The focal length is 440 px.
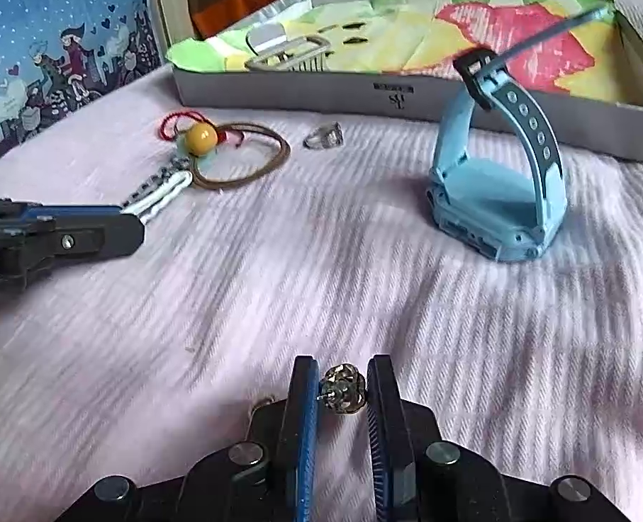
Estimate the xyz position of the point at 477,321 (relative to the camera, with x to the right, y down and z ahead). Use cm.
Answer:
(5.0, 1.9, 13.2)

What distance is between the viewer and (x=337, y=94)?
0.25 meters

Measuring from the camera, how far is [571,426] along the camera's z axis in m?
0.10

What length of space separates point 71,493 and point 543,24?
451 mm

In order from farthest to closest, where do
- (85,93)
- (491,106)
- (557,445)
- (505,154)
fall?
1. (85,93)
2. (505,154)
3. (491,106)
4. (557,445)

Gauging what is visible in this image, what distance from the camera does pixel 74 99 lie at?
85.2 cm

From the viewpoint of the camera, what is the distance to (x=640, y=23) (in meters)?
0.29

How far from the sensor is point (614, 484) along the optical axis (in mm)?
83

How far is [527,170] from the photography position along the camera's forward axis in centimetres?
18.0

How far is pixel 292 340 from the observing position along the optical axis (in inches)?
5.80

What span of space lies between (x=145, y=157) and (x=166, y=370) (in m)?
0.16

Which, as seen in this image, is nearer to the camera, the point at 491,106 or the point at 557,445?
the point at 557,445

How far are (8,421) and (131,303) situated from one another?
0.221ft

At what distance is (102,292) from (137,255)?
0.084ft

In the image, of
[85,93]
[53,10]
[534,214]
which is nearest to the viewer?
[534,214]

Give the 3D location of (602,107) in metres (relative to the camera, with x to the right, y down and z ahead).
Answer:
(0.142, -0.078, 0.177)

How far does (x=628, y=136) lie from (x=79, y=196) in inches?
11.82

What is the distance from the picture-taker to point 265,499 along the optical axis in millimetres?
67

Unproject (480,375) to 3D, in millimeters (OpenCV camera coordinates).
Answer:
(47, 34, 120)

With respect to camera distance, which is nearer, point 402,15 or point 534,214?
point 534,214

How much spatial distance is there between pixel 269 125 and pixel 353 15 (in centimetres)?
23.5

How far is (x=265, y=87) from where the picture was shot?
265 mm
